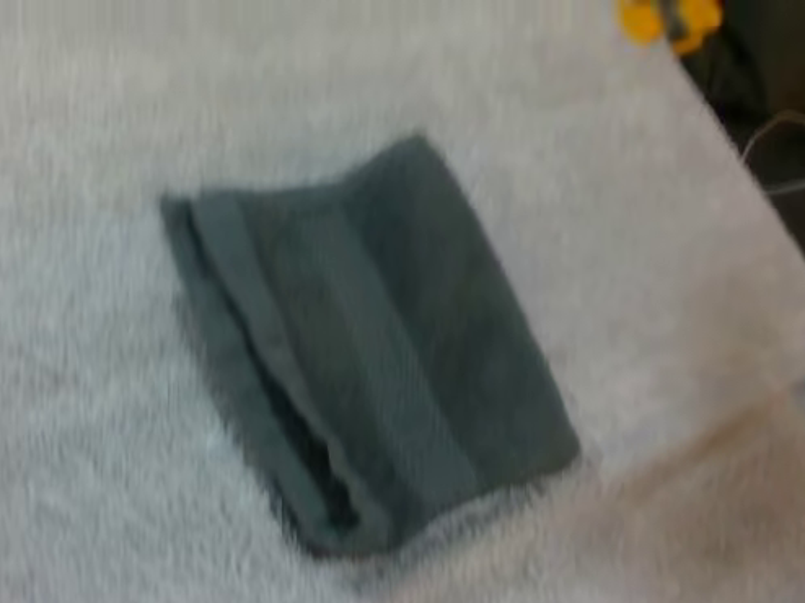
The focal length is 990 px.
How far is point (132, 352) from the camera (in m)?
0.345
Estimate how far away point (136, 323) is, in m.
0.349
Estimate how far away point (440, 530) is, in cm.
39.0
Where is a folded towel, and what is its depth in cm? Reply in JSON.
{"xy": [360, 344], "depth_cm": 39.7}
